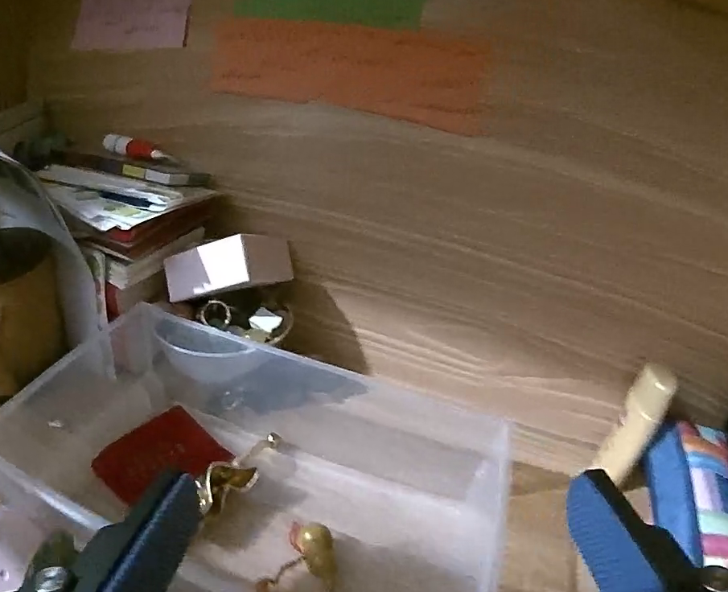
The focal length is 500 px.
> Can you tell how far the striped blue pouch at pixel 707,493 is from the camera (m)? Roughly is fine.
0.23
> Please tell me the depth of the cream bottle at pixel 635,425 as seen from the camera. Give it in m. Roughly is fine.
0.29
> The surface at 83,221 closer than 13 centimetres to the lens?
no
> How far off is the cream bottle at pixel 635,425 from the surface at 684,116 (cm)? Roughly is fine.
21
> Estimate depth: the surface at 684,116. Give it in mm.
257
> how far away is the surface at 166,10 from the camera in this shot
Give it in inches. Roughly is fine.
13
